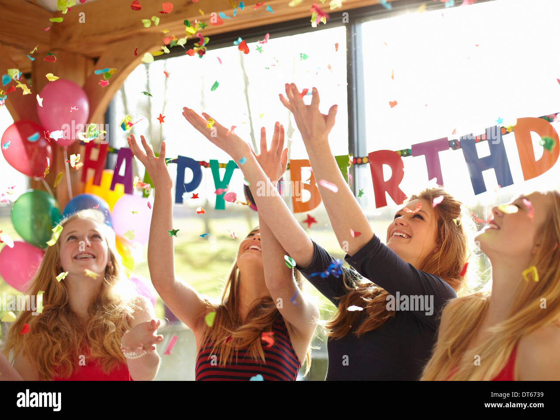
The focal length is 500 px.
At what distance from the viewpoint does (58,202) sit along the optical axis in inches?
102

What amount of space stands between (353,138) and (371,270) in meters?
1.04

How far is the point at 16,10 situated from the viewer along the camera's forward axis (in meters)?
2.51

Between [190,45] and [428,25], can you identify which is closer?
[428,25]

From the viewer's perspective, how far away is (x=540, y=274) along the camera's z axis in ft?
3.94

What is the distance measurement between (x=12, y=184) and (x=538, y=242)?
2.80 meters

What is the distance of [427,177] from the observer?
5.84 feet

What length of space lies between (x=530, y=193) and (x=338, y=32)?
129 centimetres

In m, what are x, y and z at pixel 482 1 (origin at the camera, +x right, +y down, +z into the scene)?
(0.80, -0.83, 1.98)

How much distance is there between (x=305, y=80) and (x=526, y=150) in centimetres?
103

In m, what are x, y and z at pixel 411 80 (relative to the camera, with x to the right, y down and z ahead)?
(0.55, -0.55, 2.09)

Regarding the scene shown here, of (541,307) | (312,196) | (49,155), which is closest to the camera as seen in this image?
(541,307)

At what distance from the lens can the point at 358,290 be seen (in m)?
1.50

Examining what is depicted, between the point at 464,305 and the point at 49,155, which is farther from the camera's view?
the point at 49,155

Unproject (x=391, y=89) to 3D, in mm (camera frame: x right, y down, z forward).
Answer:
(482, -521, 2158)

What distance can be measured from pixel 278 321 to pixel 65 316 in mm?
760

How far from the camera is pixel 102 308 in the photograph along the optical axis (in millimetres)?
1733

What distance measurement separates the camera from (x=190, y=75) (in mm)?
2612

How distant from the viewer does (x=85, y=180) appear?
8.46 ft

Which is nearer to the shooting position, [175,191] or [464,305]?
[464,305]

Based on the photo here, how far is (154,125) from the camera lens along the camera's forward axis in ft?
9.12

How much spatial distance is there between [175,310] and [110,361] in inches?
10.6

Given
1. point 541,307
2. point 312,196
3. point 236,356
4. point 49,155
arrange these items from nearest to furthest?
point 541,307
point 236,356
point 312,196
point 49,155
